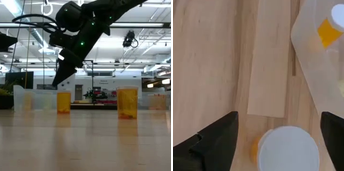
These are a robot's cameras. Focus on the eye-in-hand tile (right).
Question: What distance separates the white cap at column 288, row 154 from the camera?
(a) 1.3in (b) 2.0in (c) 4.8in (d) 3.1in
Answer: c

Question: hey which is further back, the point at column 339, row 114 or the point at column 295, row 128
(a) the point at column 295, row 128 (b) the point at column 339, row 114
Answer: b

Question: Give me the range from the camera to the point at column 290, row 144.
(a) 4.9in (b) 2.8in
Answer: a

